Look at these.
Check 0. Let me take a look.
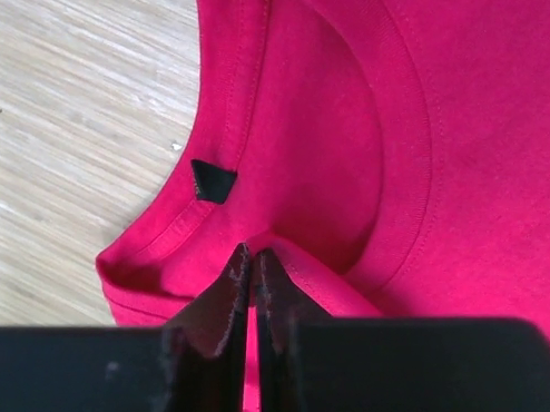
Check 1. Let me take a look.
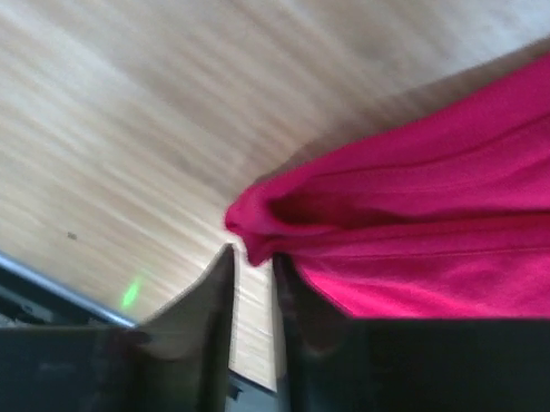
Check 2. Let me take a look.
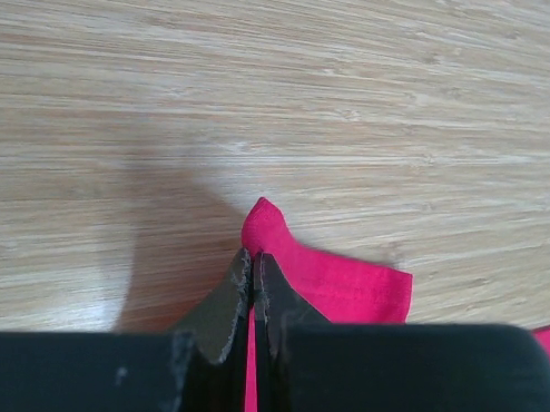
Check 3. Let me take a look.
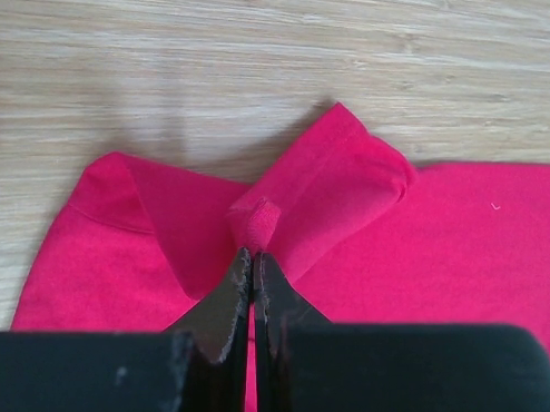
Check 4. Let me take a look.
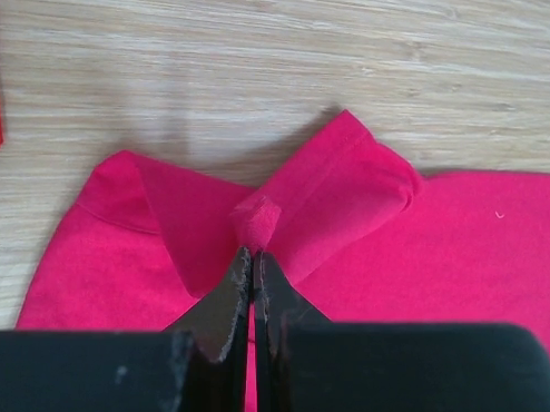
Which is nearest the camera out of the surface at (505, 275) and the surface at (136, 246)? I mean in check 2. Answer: surface at (136, 246)
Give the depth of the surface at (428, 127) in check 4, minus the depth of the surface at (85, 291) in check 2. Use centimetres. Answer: 11.0
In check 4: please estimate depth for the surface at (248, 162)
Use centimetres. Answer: 24.3
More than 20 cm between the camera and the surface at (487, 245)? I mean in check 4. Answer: Yes
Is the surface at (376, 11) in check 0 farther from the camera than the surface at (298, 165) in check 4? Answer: No
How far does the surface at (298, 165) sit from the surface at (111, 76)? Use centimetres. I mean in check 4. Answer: 10.8
